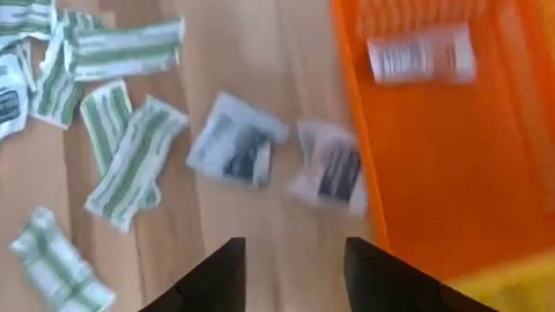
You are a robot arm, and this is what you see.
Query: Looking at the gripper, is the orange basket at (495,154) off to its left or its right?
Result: right
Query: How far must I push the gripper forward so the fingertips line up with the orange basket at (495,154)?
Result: about 113 mm
